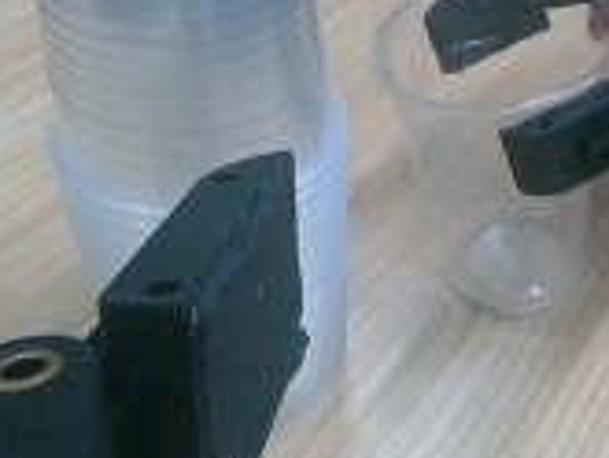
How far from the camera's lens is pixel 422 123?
21.9cm

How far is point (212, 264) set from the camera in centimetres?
7.9

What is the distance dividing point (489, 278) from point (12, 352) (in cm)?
20.1

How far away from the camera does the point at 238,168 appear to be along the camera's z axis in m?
0.101

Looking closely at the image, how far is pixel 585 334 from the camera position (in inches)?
10.35

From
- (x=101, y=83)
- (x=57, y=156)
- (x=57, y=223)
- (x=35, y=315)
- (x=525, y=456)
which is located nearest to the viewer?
(x=101, y=83)

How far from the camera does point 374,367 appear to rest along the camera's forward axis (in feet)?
0.849

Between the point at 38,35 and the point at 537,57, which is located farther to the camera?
the point at 38,35

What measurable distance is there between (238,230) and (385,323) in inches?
7.56

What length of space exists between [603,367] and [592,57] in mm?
101

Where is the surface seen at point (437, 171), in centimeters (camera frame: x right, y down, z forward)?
(3.9, -1.7, 23.1)

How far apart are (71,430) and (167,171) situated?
0.115m

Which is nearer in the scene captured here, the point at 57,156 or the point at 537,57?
the point at 57,156

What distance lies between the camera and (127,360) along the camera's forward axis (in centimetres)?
7.5

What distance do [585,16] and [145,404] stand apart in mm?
204

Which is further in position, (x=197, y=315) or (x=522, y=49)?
(x=522, y=49)

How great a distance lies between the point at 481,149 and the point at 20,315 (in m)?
0.162

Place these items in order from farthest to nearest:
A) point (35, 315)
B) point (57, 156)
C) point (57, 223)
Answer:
point (57, 223) → point (35, 315) → point (57, 156)

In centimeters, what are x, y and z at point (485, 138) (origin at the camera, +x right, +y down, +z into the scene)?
(4.9, -2.4, 21.1)

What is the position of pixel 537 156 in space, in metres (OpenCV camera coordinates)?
(0.059, -0.018, 0.197)

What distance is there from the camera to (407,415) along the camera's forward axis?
24.5 centimetres

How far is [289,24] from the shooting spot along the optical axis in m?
0.173

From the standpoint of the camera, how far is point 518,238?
9.50 inches
